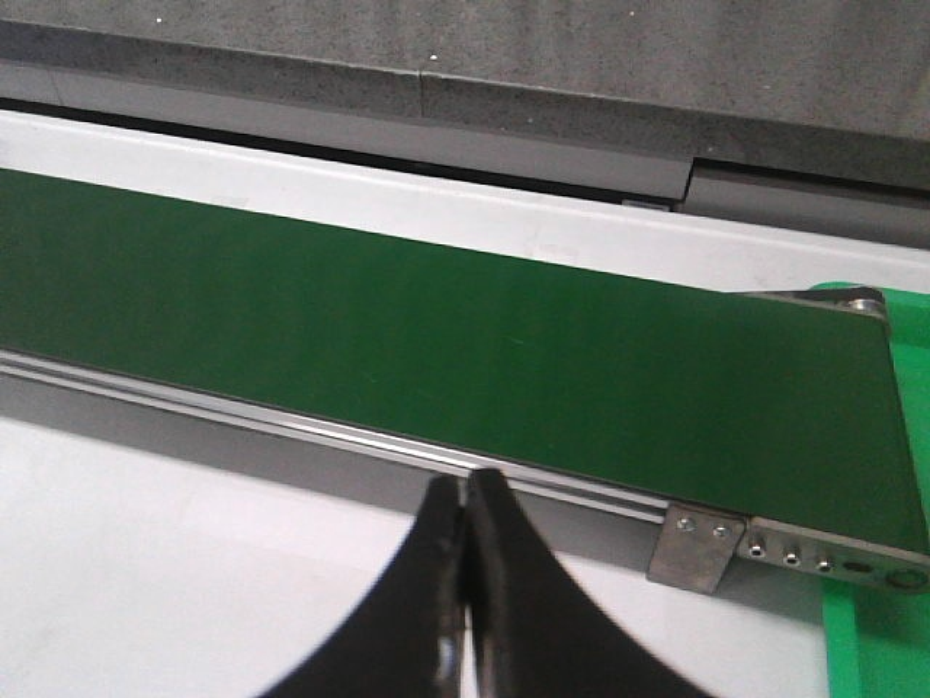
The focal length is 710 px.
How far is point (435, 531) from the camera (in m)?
0.093
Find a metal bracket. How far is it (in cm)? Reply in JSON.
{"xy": [695, 546], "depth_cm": 32.5}
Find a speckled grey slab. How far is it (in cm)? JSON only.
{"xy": [815, 87], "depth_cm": 50.4}
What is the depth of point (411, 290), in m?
0.406
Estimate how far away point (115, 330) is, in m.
0.385
